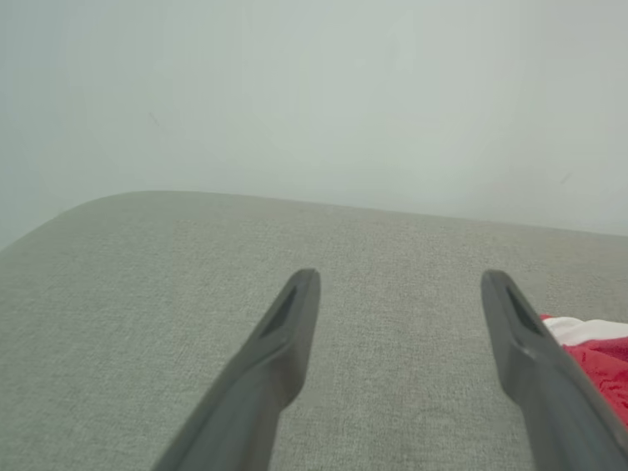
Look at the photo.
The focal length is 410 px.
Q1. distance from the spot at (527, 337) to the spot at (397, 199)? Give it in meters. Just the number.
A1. 0.530

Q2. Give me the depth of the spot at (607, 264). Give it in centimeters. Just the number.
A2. 31.3

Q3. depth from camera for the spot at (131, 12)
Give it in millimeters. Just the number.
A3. 557

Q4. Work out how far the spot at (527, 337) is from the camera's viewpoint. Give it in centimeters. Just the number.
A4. 7.4

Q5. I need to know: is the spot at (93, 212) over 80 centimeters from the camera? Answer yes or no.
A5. no

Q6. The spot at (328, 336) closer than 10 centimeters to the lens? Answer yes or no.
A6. no

